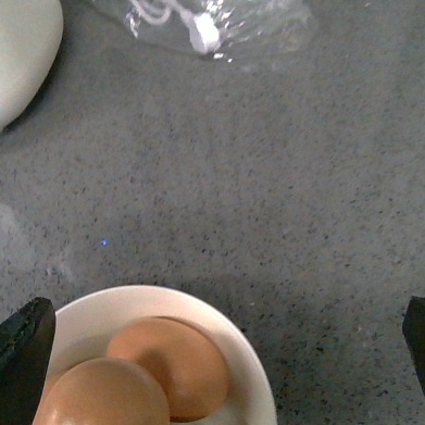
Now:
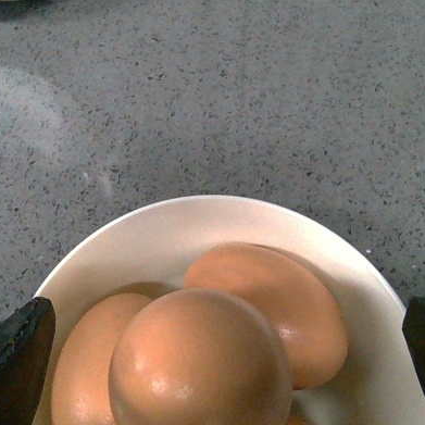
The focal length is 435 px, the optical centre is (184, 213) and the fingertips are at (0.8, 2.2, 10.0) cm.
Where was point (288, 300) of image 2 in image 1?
[177, 356]
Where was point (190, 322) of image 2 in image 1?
[90, 381]
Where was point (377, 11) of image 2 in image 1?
[245, 111]
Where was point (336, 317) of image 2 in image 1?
[215, 363]
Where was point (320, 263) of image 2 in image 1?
[205, 325]
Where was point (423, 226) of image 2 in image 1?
[290, 277]
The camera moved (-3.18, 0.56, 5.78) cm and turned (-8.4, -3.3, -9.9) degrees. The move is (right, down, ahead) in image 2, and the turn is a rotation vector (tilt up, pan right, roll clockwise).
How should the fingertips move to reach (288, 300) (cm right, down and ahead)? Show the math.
Match in image 1: (177, 356)
Lens distortion: small
With the camera's turn undone = (177, 356) rotated by (8.4, 3.3, 9.9) degrees = (184, 287)
Shift in x = 184 - 288 = -104 px
Pixels from centre = 184 - 184 = 0 px
Depth = (focal length · move right - pixels from centre · move ahead) / shift = (435 · (-3.18) - 0 · 5.78) / (-104) = (-1383.3 - 0) / (-104) = -1383.3 / (-104) = 13.3 cm
Right of the camera = (x - centre x) · depth / focal length = (288 - 184) · 13.3 / 435 = 3.2 cm
Down from the camera = (y - centre y) · depth / focal length = (300 - 213) · 13.3 / 435 = 2.7 cm
From the fingertips = (right, down, depth) - fingertips = (3.2, 2.7, 13.3) - (0.8, 2.2, 10.0) = (2.4, 0.5, 3.3) cm
If I closed now, would that point be between the fingertips? no
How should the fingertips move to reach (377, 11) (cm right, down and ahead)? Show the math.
Match in image 1: (245, 111)
Lens distortion: small
With the camera's turn undone = (245, 111) rotated by (8.4, 3.3, 9.9) degrees = (297, 55)
Shift in x = 297 - 377 = -80 px
Pixels from centre = 297 - 184 = 113 px
Depth = (focal length · move right - pixels from centre · move ahead) / shift = (435 · (-3.18) - 113 · 5.78) / (-80) = (-1383.3 - 653.14) / (-80) = -2036.44 / (-80) = 25.5 cm
Right of the camera ≈ 11.4 cm
Down from the camera ≈ -12.0 cm
From the fingertips = (right, down, depth) - fingertips = (11.4, -12.0, 25.5) - (0.8, 2.2, 10.0) = (10.6, -14.2, 15.5) cm
If I closed now, would that point be between the fingertips? no
